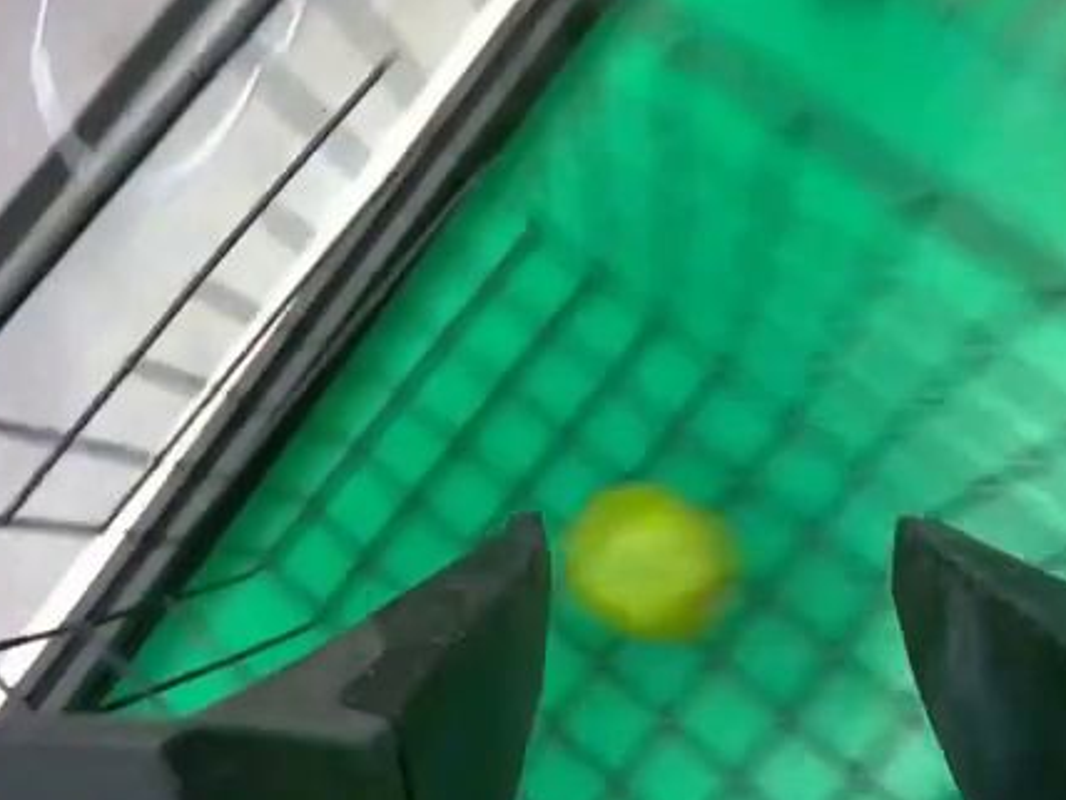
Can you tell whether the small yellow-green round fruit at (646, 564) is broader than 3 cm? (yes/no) yes
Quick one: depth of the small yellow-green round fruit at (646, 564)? I'd estimate 21.0 cm.
